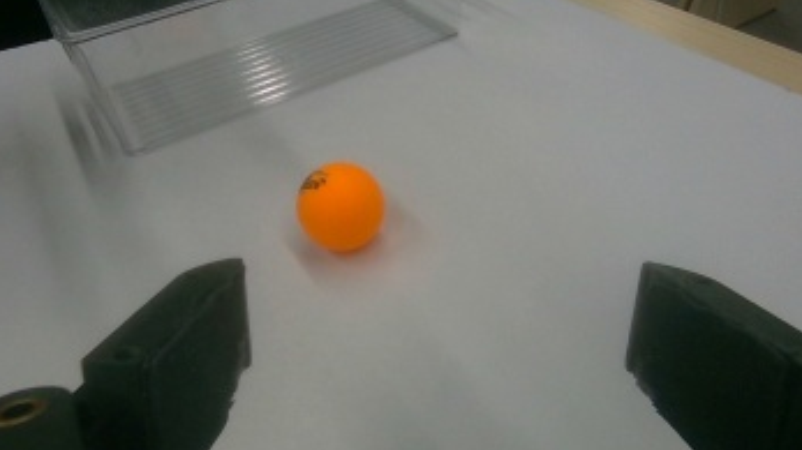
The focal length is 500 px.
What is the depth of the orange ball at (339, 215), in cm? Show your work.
Physical size ≈ 3.9 cm
Edges: (339, 162), (339, 250)
Size in the image = 250 - 162 = 88 px
Depth = focal length * physical size / size in the image = 500 * 3.9 / 88 = 22.2 cm
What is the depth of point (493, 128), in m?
0.303
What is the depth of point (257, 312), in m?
0.222
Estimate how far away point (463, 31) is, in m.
0.385
